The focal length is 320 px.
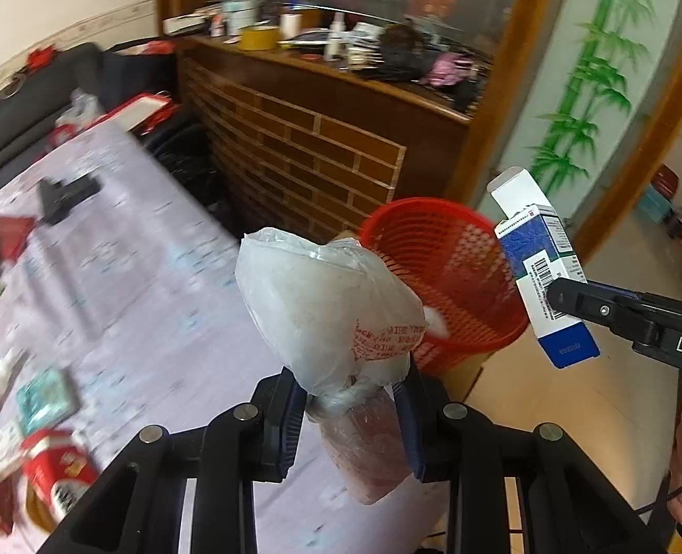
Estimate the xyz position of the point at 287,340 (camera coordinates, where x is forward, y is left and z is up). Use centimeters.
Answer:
(8.3, 1.4, -1.7)

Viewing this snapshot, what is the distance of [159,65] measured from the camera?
890mm

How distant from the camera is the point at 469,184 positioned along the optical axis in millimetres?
519

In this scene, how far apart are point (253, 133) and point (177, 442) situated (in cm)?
84.9

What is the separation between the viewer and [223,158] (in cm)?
97.9

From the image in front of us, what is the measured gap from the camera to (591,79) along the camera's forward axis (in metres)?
0.336

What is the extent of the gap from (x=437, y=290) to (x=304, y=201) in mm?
477

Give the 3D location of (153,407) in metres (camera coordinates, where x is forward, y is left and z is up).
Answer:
(0.230, 0.165, -0.116)

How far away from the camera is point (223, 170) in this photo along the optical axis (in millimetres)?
1019

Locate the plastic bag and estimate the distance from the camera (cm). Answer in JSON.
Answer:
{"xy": [325, 306], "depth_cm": 7.8}

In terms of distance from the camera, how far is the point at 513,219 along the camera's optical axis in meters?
0.156

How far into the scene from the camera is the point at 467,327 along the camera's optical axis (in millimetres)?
456

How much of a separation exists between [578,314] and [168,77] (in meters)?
1.439

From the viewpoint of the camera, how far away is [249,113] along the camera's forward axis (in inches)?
29.00

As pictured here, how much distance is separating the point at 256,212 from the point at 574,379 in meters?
1.436

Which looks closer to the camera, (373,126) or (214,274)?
(214,274)

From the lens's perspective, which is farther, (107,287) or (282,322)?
(107,287)

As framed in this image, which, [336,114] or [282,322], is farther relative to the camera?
[336,114]
